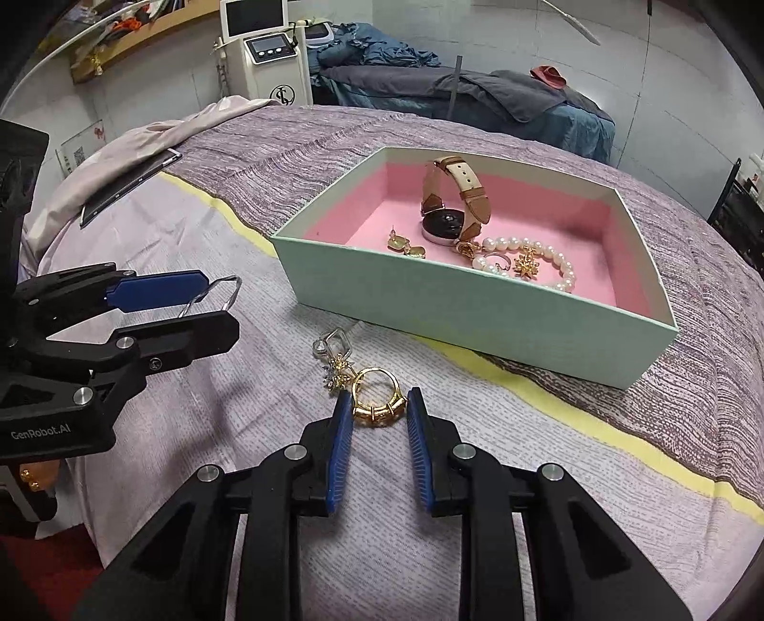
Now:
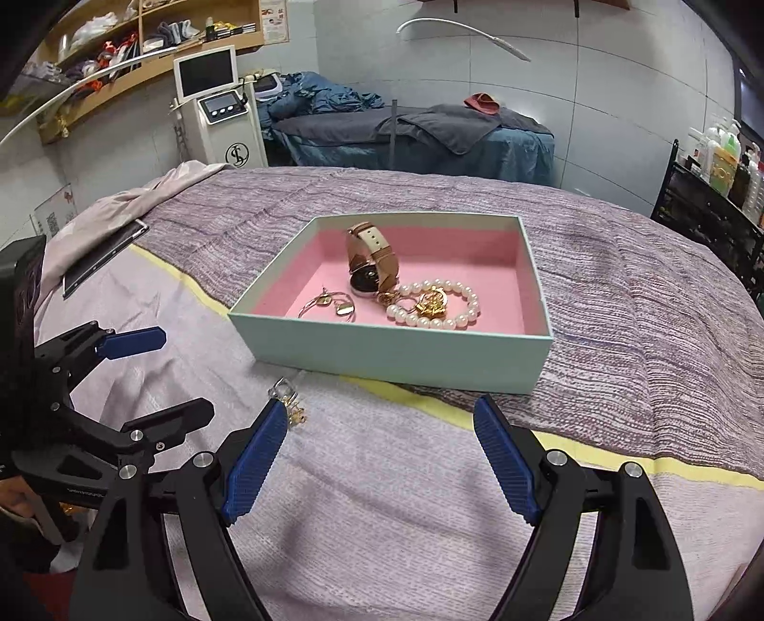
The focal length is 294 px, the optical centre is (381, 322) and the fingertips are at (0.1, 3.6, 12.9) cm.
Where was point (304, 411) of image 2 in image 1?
[362, 377]
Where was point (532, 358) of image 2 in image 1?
[649, 347]
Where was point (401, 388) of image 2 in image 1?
[489, 361]
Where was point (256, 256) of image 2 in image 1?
[305, 185]
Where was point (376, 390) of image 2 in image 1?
[458, 360]
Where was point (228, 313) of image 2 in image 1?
[271, 239]
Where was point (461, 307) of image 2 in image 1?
[553, 276]
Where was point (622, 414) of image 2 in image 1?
[698, 428]
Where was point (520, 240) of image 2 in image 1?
[615, 214]
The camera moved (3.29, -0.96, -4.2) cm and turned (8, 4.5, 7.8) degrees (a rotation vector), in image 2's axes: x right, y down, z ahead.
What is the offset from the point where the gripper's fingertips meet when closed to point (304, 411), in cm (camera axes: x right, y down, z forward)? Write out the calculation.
Match in image 1: (362, 377)
Lens distortion: too large to triangulate
Depth ~ 17.4 cm
Right of the camera ~ -4.8 cm
Down from the camera ~ 5.6 cm
From the fingertips = (right, down, depth) - fingertips = (-4.8, 5.6, 17.4) - (0.1, 3.6, 12.9) = (-4.9, 2.0, 4.5) cm
If I closed now, would that point be between the fingertips? no
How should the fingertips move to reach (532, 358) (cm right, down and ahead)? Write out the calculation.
Match in image 1: (649, 347)
Lens distortion: too large to triangulate
Depth ~ 13.5 cm
Right of the camera ~ 7.7 cm
Down from the camera ~ 1.8 cm
From the fingertips = (right, down, depth) - fingertips = (7.7, 1.8, 13.5) - (0.1, 3.6, 12.9) = (7.6, -1.8, 0.6) cm
If I closed now, would that point be between the fingertips? no
